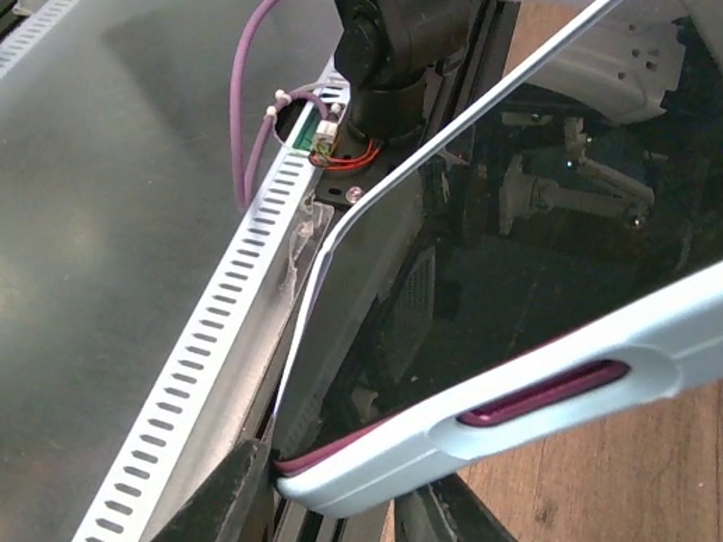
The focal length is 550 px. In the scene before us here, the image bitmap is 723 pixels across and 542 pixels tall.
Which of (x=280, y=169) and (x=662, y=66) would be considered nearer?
(x=662, y=66)

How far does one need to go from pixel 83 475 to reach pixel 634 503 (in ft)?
1.095

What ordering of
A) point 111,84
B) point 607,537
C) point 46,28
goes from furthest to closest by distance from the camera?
1. point 46,28
2. point 111,84
3. point 607,537

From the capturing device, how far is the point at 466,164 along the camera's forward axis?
4.39 inches

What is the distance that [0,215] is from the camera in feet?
1.479

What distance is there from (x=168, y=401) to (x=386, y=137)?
0.885ft

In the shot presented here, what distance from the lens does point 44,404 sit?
0.356 metres

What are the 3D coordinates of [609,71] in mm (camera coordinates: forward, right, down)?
(91, 40, -32)

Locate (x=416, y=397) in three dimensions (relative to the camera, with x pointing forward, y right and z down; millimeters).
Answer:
(69, 7, 16)

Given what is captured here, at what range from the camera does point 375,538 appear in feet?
1.031

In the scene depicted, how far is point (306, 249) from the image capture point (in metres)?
0.424

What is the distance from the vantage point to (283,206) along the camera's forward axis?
0.450 metres

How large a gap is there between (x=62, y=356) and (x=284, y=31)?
0.409 metres

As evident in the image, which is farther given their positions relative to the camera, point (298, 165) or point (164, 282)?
point (298, 165)

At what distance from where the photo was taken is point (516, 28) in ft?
1.912

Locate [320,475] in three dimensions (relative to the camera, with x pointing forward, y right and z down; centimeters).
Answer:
(7.5, -0.6, 2.8)

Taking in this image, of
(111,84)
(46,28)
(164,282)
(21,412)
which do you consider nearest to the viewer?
(21,412)

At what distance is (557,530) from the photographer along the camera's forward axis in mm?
315

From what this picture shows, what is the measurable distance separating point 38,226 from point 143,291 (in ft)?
0.411

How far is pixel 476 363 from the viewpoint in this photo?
0.215ft

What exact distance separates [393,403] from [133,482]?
0.316 metres

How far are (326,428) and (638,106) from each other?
64 millimetres

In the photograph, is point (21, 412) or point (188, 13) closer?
point (21, 412)
